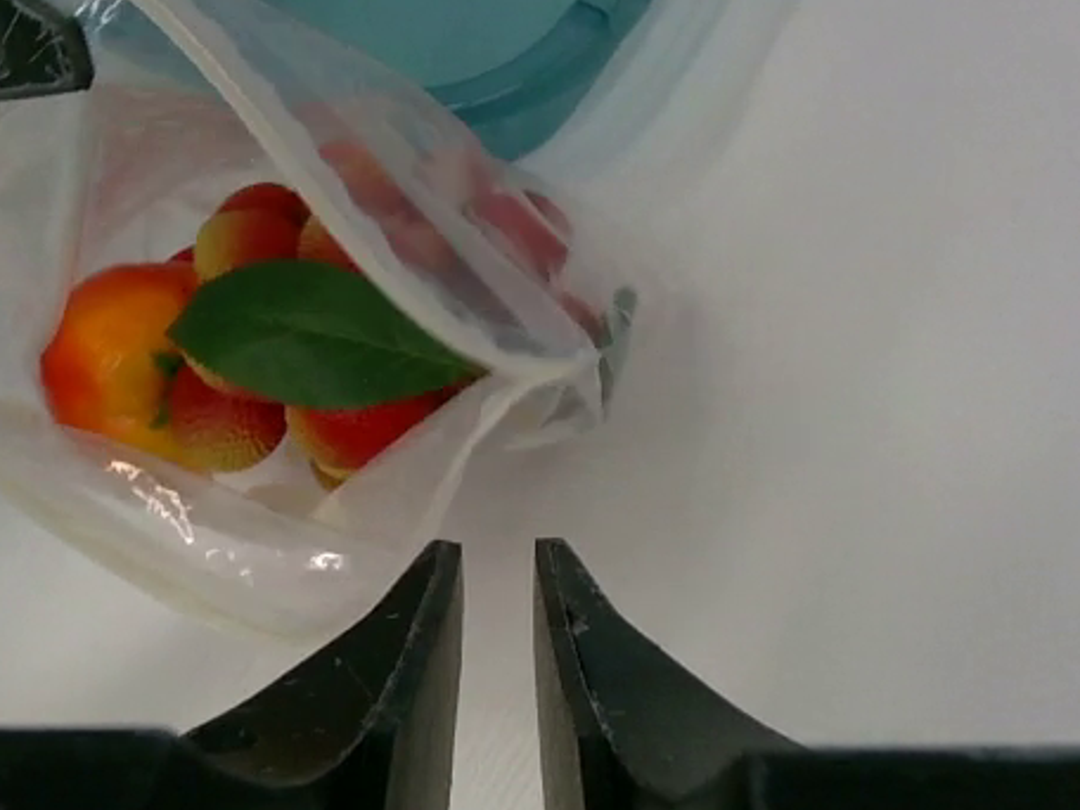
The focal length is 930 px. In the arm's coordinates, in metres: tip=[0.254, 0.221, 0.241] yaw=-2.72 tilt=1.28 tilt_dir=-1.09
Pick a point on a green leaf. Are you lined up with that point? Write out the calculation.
Green leaf: pixel (299, 335)
Going straight down, the gripper lands at: (619, 714)
Gap right in the image ≈ -0.066 m
Gap up in the image ≈ 0.079 m
Image right, in the arm's axes = (cos(yaw), sin(yaw)) = (cos(-2.72), sin(-2.72)) = (-0.912, -0.409)
Image up, in the arm's axes = (-sin(yaw), cos(yaw)) = (0.409, -0.912)
Move = gap right × image right + gap up × image up = -0.066 × (-0.912, -0.409) + 0.079 × (0.409, -0.912) = (0.093, -0.045) m
Goal = tip + move = (0.254, 0.221) + (0.093, -0.045) = (0.347, 0.176) m
Distance to move = √(0.093² + (-0.045)²) = 0.103 m
Lined up (within 0.02 m)? 0.103 ≥ 0.02, so no
